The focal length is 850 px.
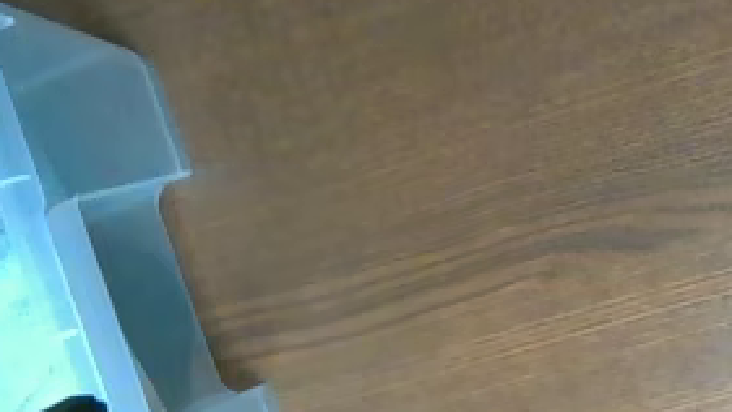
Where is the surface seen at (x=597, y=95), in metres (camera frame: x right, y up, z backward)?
(0.101, 0.048, -0.356)

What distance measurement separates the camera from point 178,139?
418 mm

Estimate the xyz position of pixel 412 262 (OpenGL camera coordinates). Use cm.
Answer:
(2.3, -2.5, -38.8)

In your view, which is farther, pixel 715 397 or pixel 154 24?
pixel 154 24

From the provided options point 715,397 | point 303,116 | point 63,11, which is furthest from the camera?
point 63,11

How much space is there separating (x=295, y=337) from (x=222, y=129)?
0.336 ft

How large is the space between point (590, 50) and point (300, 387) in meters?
0.20

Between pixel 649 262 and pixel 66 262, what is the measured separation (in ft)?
0.74

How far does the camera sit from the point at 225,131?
411mm

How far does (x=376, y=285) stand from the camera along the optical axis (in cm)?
39.4

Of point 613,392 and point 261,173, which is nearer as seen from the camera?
point 613,392

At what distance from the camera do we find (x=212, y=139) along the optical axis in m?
0.41

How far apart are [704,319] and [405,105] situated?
0.532 feet

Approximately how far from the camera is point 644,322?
1.176 feet

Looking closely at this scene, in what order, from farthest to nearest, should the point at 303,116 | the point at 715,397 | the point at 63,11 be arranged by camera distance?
the point at 63,11 > the point at 303,116 > the point at 715,397

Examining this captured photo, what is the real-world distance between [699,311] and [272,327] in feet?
0.64

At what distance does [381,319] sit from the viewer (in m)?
0.40

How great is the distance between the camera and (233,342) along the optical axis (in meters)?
0.42

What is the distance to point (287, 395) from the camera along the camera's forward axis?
0.41m

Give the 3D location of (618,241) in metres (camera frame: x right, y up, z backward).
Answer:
(0.110, -0.016, -0.359)

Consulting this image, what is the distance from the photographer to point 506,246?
14.73 inches

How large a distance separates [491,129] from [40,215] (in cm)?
17.9
